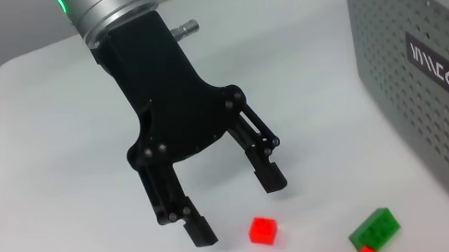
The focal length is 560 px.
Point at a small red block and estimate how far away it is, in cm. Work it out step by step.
Location: (261, 232)
Opposite edges: (261, 244), (264, 217)
Apparent span = sqrt((264 - 261)**2 + (244 - 217)**2) = 27 px
Real span ~ 1.8 cm
Depth = focal length * real span / apparent span = 560 * 1.8 / 27 = 37.3 cm
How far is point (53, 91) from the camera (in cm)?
64.8
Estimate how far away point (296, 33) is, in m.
0.593
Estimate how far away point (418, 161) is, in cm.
40.8
